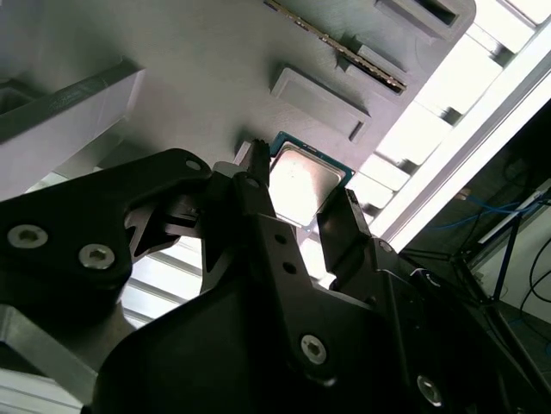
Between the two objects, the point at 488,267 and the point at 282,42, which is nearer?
the point at 282,42

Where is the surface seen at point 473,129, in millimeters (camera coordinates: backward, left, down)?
(-213, -125, -47)

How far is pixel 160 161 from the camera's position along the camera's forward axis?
0.102 m

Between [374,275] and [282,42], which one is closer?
[374,275]

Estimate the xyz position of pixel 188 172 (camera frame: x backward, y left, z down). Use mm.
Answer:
(-104, 26, -10)

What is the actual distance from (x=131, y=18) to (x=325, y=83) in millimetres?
110

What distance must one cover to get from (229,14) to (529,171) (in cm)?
129.0

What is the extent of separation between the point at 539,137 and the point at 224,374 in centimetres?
125.8

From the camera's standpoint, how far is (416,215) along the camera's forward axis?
24.8cm

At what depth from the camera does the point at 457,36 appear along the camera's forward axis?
6.96 inches

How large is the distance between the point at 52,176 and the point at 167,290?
12.8 centimetres

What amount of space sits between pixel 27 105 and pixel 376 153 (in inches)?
7.32

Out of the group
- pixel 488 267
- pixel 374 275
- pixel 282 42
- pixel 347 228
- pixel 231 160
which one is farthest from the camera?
pixel 488 267

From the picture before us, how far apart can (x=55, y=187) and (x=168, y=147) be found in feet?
0.477

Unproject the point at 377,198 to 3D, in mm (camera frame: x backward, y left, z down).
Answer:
(-241, -73, -5)

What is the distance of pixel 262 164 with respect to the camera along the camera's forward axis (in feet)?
0.425

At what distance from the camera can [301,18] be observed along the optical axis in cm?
17.6

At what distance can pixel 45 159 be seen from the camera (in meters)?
0.126

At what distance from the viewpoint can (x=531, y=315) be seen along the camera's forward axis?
55.79 inches

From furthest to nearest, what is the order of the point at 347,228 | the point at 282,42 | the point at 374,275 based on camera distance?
the point at 282,42 → the point at 347,228 → the point at 374,275

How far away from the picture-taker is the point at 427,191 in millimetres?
237

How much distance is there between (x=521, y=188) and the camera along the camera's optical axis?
117.2 cm

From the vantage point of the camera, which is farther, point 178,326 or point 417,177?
point 417,177
